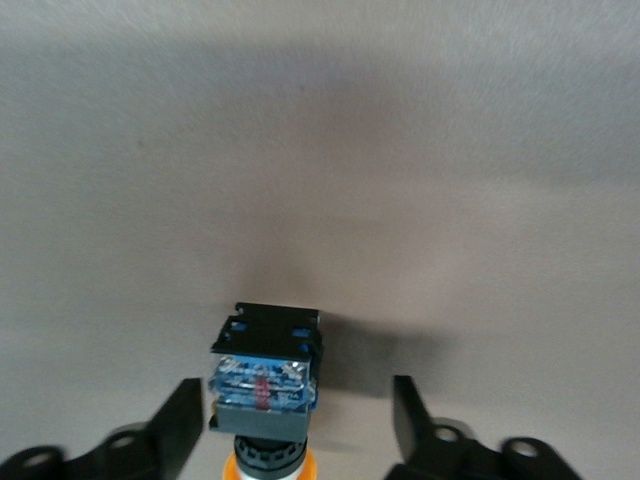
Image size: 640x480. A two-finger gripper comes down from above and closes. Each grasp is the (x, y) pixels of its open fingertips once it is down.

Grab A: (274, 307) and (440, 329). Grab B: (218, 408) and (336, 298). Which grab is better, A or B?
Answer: B

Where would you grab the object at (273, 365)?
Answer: [[201, 350], [352, 366]]

